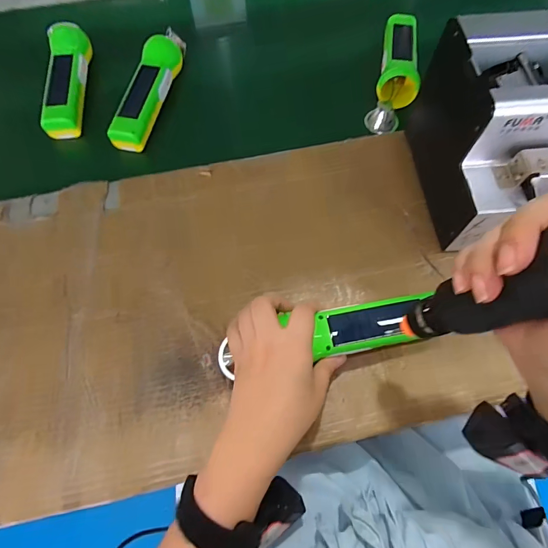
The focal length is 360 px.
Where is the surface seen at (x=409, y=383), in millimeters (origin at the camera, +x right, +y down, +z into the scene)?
(130, 105, 344)

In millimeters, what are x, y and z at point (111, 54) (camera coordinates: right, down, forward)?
(-320, -430, 706)

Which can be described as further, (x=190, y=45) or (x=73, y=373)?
(x=190, y=45)

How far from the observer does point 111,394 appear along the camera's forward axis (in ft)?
1.12

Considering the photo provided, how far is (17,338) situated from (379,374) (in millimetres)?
365

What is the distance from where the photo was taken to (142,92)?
46.5 cm

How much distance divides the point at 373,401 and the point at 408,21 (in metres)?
0.53

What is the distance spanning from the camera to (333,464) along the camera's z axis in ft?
1.24

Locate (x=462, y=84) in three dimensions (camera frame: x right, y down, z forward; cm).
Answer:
(19.4, -19.5, 37.0)

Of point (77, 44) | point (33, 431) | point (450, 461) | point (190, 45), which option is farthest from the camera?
point (190, 45)

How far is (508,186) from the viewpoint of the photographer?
13.18 inches

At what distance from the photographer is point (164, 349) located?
358 mm

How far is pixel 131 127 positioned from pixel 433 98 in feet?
1.17

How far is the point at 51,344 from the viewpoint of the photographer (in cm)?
36.4

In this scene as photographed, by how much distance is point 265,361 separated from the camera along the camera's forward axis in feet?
0.95

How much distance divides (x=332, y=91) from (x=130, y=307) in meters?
0.93

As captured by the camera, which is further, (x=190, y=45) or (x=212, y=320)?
(x=190, y=45)

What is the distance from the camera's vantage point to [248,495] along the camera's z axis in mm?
255

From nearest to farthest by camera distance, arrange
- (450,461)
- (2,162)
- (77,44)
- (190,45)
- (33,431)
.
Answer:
(33,431) → (450,461) → (77,44) → (2,162) → (190,45)

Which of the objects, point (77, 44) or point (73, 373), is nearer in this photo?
point (73, 373)

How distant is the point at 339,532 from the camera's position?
28.4 cm

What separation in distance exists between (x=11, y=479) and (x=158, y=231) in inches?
10.53

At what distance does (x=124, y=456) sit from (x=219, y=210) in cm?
26.8
